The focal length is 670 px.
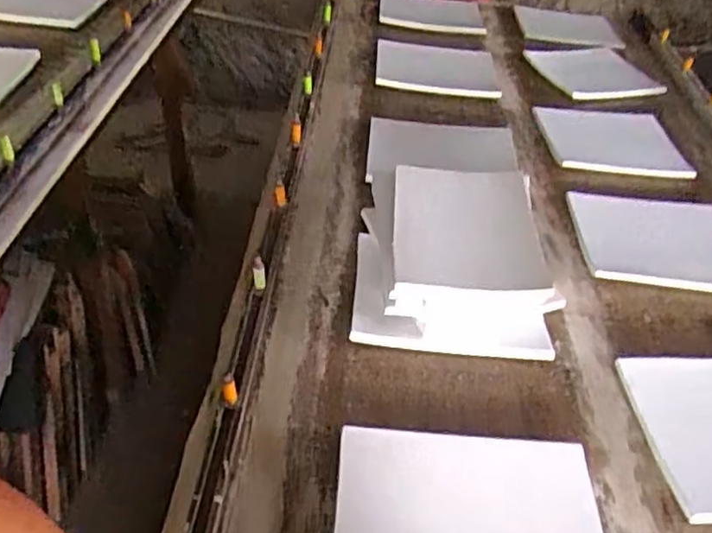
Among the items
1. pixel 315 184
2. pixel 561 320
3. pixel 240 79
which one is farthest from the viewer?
pixel 240 79

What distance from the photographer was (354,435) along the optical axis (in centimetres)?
71.1

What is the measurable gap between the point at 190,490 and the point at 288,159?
0.62 meters

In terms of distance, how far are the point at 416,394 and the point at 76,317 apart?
921 millimetres

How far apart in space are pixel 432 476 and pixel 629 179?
28.01 inches

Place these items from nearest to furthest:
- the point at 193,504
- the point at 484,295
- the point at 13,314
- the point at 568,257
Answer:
the point at 193,504 < the point at 484,295 < the point at 568,257 < the point at 13,314

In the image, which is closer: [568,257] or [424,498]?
[424,498]

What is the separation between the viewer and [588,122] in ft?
4.14

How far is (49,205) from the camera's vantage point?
137.4cm

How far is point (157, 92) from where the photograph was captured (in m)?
2.07

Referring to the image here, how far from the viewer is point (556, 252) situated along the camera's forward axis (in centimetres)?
99.1

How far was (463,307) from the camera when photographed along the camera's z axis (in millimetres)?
812

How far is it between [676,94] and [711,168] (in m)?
0.23

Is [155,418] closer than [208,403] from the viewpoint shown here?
No

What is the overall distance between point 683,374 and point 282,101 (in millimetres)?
2165

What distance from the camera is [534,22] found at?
159.6cm

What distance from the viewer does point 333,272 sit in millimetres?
951

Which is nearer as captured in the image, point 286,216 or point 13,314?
point 286,216

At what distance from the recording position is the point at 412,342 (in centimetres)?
84.0

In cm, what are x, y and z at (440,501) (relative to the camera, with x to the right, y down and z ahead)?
(8.7, 24.0, 67.4)

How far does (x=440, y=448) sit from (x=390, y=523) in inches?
3.95

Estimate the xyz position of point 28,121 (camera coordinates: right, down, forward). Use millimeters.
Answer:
(-526, -234, 1126)

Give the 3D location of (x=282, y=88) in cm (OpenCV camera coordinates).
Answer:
(-27.6, -67.5, 257.6)
